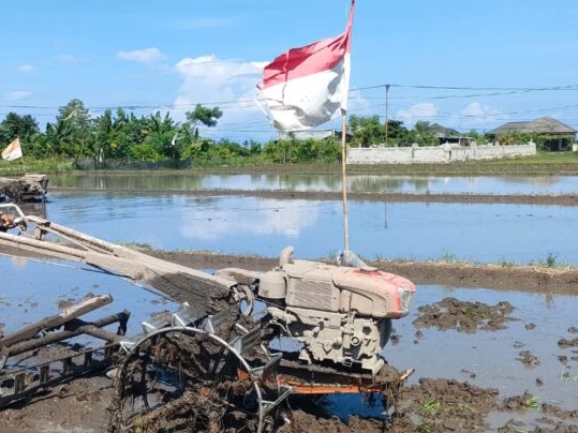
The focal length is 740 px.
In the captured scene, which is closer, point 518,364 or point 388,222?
point 518,364

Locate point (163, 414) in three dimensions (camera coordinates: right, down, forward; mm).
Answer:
(-785, 1239, 4557)

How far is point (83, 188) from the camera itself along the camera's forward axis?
33.2m

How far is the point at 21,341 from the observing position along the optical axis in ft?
17.1

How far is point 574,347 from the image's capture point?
7017 millimetres

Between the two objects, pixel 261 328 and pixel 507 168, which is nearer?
pixel 261 328

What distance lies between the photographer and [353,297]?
4309mm

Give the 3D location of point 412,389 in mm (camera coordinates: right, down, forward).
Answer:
(935, 1321, 5701)

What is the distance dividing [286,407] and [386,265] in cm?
654

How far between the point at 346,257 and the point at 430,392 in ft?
5.39

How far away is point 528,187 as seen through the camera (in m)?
28.6

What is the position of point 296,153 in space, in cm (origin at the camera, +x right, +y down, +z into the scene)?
(50, -453, 5423)

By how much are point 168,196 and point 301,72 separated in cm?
2259

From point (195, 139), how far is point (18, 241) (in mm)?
51873

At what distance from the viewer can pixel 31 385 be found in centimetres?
524

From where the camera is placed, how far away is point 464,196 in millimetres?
23702

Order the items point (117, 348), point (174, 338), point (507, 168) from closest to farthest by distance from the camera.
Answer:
point (174, 338), point (117, 348), point (507, 168)

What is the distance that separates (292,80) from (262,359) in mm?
2108

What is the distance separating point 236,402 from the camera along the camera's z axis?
455 centimetres

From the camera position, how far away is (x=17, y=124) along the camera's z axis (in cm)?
5900

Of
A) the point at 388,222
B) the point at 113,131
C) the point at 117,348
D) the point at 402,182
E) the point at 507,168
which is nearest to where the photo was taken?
the point at 117,348

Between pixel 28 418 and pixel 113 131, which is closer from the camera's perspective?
pixel 28 418

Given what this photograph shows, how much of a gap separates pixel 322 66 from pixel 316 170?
38.6 meters
